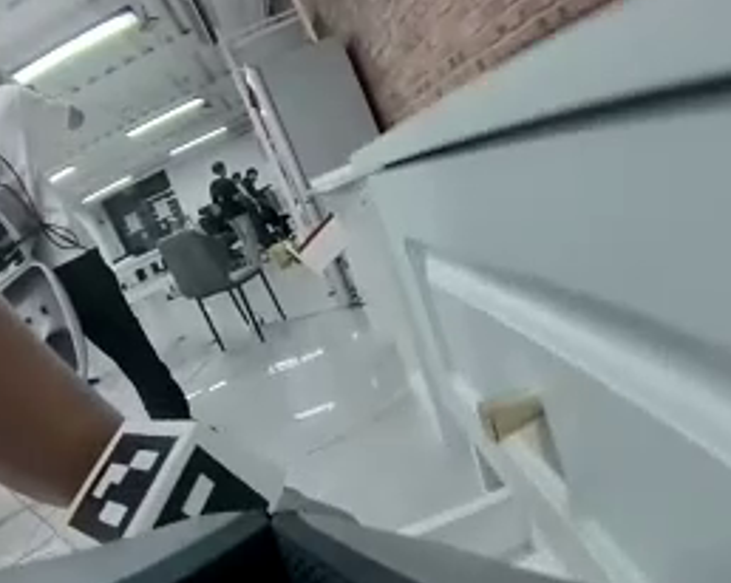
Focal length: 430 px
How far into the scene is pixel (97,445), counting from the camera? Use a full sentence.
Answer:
The camera is separated from pixel (97,445) by 198 mm.
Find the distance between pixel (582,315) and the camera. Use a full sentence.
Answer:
From where the picture was taken, pixel (582,315) is about 138 mm away.
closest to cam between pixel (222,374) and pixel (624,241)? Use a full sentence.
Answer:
Of pixel (222,374) and pixel (624,241), the camera is closer to pixel (624,241).
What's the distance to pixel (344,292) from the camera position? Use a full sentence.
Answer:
In camera coordinates, pixel (344,292) has a depth of 2668 mm.
